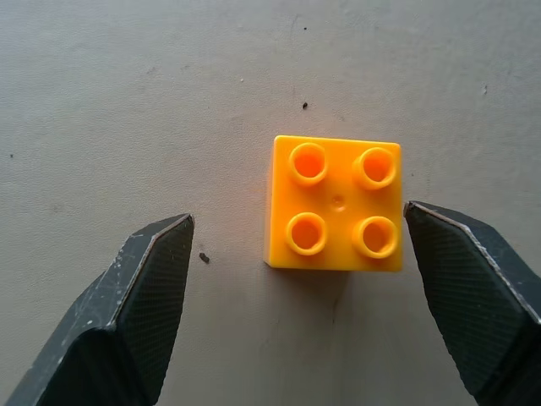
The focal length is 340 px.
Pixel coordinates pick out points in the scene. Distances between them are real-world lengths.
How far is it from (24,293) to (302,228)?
0.095 meters

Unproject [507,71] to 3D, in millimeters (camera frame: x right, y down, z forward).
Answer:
(98, -55, 136)

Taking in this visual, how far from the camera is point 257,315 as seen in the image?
0.365ft

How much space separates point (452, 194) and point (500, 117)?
0.040 meters

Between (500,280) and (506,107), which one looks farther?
(506,107)

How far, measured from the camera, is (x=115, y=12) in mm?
128

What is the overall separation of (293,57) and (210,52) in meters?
0.032

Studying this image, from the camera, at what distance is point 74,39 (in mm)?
125

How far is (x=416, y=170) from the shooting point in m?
0.125

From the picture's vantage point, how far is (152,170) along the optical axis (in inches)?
4.64

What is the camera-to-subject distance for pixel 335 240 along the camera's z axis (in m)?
0.089

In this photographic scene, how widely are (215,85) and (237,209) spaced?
4.8 centimetres

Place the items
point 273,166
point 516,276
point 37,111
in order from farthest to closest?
point 37,111 → point 273,166 → point 516,276

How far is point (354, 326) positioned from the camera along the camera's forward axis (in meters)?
0.112

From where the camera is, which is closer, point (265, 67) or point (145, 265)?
point (145, 265)

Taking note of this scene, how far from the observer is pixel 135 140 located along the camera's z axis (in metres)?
0.119

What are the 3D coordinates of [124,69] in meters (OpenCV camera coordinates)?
(-0.055, -0.050, 0.124)

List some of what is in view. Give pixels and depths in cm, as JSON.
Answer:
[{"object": "yellow cube", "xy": [336, 203], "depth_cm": 9.0}]
